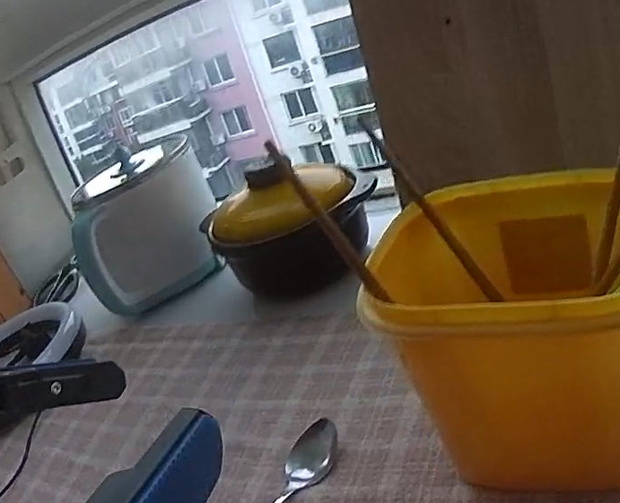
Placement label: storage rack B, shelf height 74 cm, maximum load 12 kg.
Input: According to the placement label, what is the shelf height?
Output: The shelf height given on the label is 74 cm.
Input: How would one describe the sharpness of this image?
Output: Somewhat soft and slightly blurry.
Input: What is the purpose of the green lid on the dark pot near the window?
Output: The lid on the dark pot is yellow rather than green.
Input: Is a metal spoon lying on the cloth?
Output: Yes, a metal spoon is lying on the cloth.
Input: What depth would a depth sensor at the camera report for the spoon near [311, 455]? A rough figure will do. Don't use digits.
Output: Thirty-five centimetres.
